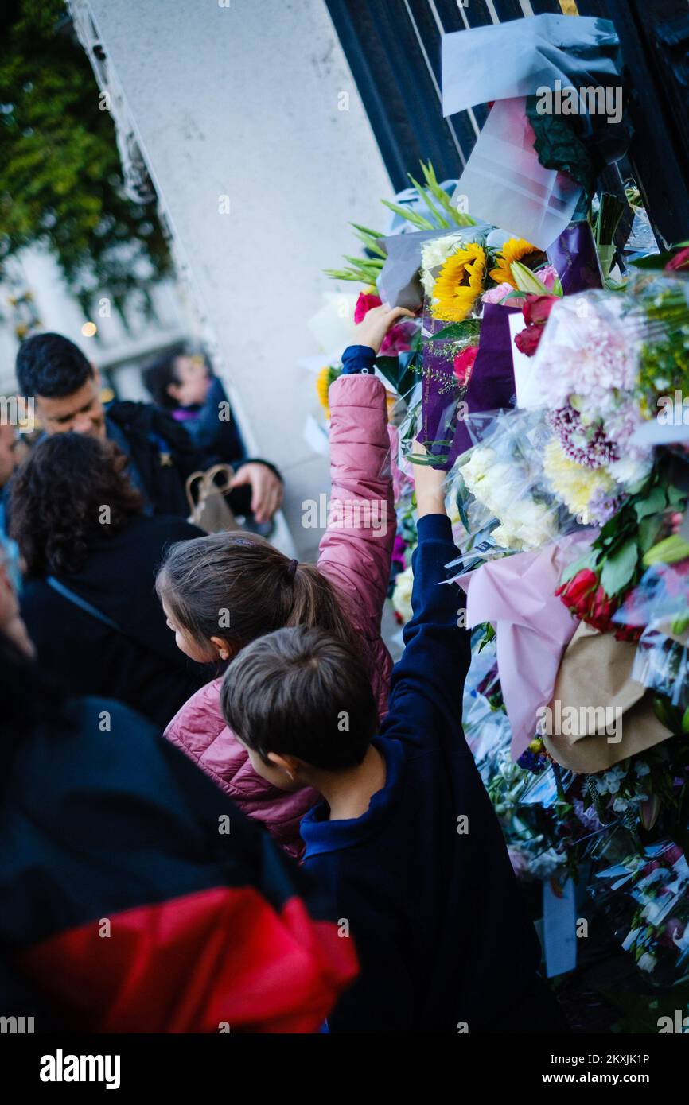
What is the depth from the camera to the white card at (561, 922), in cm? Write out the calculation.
Edge pixels: (552, 882), (552, 978)
Physical size across the view ≈ 24.6 cm
Size in pixels = 978 - 882 = 96 px
Focal length ≈ 950 px
Depth = focal length × physical size / size in pixels = 950 × 24.6 / 96 = 243.4 cm
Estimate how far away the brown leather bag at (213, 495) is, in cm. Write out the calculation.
Edge pixels: (213, 465), (226, 532)
Physical size across the view ≈ 24.6 cm
Size in pixels = √((226 - 213)² + (532 - 465)²) = 68 px
Depth = focal length × physical size / size in pixels = 950 × 24.6 / 68 = 343.7 cm
